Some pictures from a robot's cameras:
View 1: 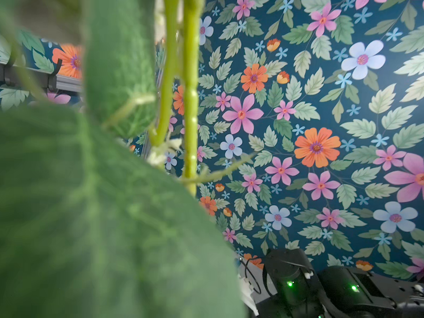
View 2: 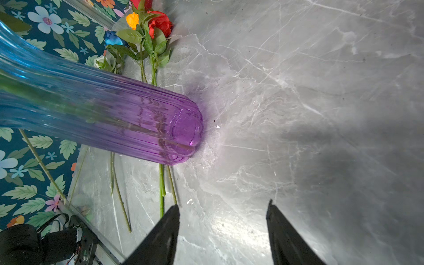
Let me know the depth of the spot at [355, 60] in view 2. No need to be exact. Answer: The spot at [355, 60] in view 2 sits about 15 cm away.
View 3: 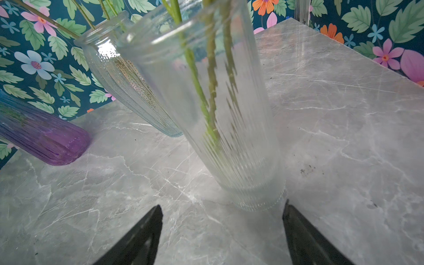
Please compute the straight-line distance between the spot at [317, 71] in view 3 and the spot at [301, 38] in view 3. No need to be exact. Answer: ~14 cm
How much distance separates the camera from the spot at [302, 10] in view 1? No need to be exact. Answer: It's about 56 cm away.
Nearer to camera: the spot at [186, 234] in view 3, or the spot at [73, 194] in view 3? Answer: The spot at [186, 234] in view 3 is closer to the camera.
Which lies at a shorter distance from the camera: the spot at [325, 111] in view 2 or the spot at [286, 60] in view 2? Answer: The nearer one is the spot at [325, 111] in view 2.
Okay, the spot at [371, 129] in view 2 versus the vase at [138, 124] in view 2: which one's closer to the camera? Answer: Should be the spot at [371, 129] in view 2.
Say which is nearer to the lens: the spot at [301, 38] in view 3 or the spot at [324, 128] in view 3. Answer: I'd say the spot at [324, 128] in view 3.
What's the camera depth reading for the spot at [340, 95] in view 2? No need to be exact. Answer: Roughly 15 cm from the viewpoint.
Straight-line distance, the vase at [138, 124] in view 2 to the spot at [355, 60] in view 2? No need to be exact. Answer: Around 24 cm.
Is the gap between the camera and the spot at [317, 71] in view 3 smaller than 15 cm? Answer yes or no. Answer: no
